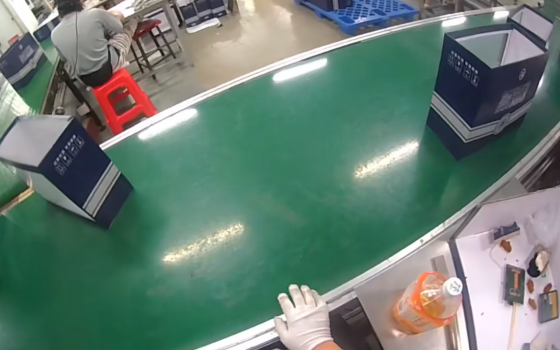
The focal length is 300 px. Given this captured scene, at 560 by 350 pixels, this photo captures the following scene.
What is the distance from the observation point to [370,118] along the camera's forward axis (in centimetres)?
88.6

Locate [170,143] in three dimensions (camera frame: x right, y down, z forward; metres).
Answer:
(-0.355, -0.106, 0.933)

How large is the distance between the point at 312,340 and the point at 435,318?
9.62 inches

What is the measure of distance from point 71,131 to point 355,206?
72.4 cm

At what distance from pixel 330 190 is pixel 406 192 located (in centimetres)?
20.6

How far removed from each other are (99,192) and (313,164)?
59.3cm

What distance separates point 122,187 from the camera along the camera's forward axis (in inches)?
31.28

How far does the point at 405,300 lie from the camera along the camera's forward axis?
1.545ft

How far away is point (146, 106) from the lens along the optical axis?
2061 millimetres

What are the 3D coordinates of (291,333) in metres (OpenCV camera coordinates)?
(0.033, 0.310, 0.536)

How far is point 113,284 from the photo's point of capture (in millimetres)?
690

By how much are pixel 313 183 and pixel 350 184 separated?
97 mm

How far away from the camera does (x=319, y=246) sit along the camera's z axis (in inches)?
26.59

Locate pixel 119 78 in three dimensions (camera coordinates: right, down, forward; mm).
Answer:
(-1094, -708, 1813)

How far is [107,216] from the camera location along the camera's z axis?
76.5 centimetres

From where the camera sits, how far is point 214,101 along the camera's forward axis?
102.9 cm

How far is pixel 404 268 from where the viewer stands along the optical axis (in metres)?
0.589

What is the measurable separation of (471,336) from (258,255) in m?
0.536
